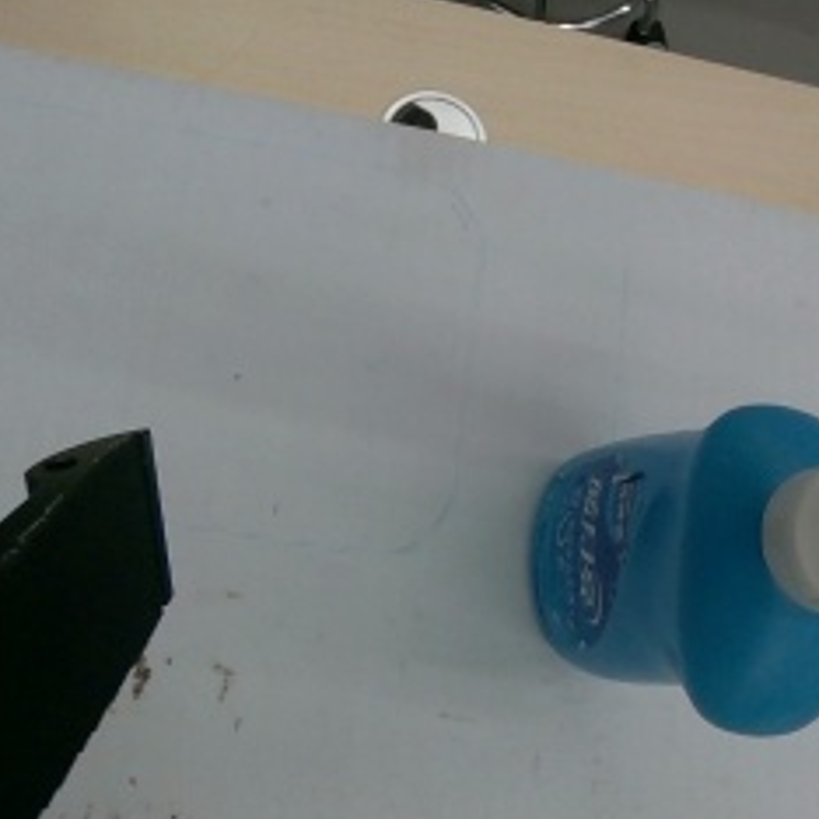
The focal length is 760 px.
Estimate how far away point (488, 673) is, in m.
0.327
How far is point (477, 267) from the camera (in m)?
0.360
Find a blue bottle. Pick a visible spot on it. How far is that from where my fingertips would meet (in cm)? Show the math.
Where the fingertips would meet: at (496, 453), depth ≈ 11.2 cm
Blue bottle: at (666, 610), depth ≈ 19.7 cm
Forward = object depth − fingertip depth = 19.7 − 11.2 = 8.5 cm
Right of the fingertips ≈ 5.1 cm
Down from the fingertips ≈ 4.6 cm
Distance = √(forward² + right² + down²) = √(8.5² + 5.1² + 4.6²) = 10.9 cm
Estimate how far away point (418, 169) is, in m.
0.365
